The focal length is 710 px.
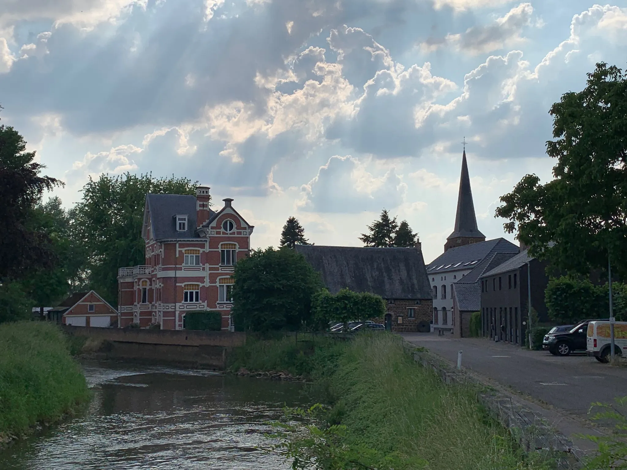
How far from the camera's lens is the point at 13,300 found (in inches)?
1773

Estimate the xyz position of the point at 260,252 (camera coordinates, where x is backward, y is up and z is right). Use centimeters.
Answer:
(-4631, -112, -341)

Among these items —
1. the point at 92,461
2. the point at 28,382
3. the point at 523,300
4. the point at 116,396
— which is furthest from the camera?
the point at 523,300

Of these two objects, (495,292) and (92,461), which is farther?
(495,292)

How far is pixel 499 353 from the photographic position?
116ft

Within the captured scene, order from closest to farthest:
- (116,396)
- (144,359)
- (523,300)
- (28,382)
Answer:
1. (28,382)
2. (116,396)
3. (523,300)
4. (144,359)

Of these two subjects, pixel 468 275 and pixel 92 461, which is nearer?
pixel 92 461

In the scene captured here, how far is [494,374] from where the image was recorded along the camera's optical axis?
921 inches

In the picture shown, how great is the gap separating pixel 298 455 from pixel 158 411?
18.1 m

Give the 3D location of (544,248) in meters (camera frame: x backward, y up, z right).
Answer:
(-27.70, -0.54, 8.98)

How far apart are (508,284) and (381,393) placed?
31.5m

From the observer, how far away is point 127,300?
224 feet

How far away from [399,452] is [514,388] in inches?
365

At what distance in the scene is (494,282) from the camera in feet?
167

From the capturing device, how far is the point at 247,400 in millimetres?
29797

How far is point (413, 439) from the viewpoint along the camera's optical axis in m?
11.6

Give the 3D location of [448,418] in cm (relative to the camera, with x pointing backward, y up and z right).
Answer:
(-1077, -277, 204)

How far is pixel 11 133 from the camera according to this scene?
47812mm

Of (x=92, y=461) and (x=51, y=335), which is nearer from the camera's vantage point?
(x=92, y=461)

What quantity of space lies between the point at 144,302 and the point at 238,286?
23.6 meters

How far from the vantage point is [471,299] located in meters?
59.6

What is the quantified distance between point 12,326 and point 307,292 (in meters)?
18.6

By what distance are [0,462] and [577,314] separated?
105 ft
